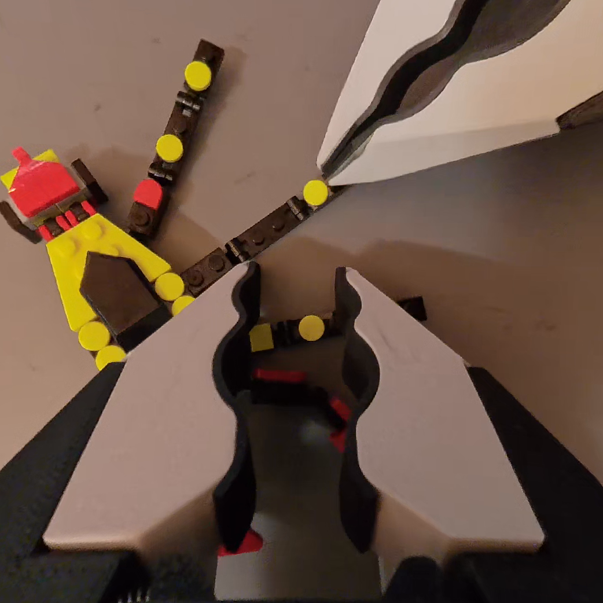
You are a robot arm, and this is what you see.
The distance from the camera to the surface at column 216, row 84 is 163 mm.
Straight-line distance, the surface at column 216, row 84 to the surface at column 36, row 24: 61 mm.
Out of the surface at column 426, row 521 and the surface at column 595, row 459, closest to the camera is the surface at column 426, row 521.
